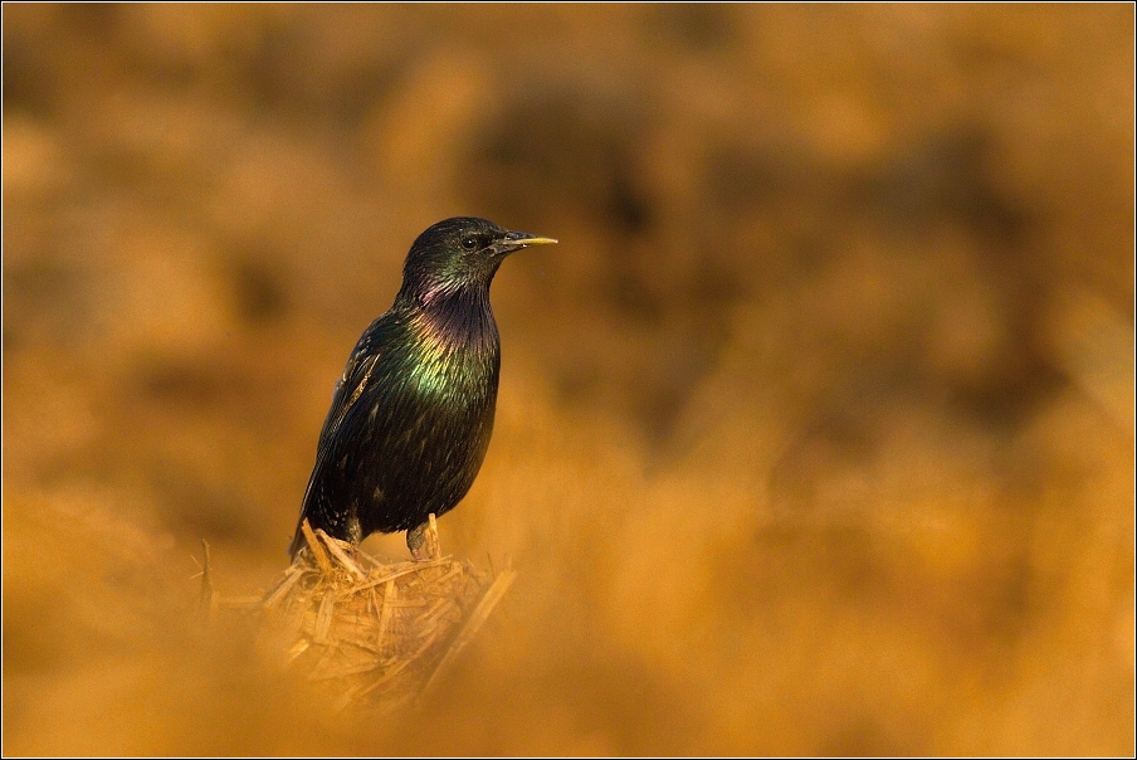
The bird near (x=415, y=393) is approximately 8 centimeters in width.
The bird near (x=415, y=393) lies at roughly 89 centimeters from the camera.
